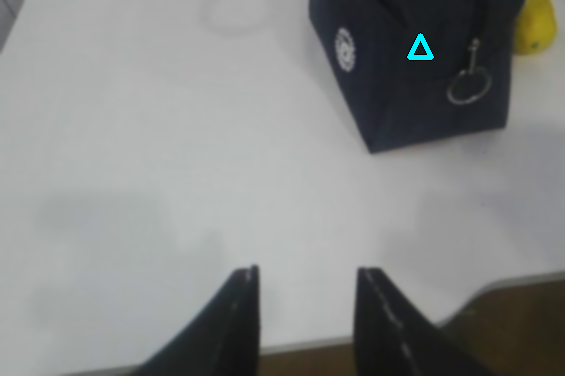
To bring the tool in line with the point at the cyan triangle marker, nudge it right.
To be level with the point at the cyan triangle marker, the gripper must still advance 20.7cm.
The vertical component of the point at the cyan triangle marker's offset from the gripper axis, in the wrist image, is 4.7cm up.
